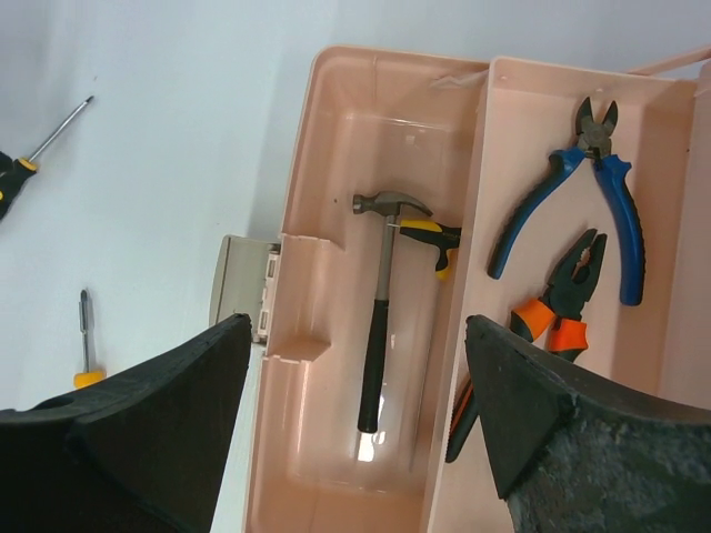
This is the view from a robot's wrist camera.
<question>To line the hammer at (386,202) up vertically with the blue pliers at (593,144) in the picture, must the hammer at (386,202) slide to the left?
a. no b. yes</question>
<answer>a. no</answer>
<question>If someone said the camera shows the blue pliers at (593,144) on the gripper's left, would you agree or disagree?
a. agree b. disagree</question>
<answer>b. disagree</answer>
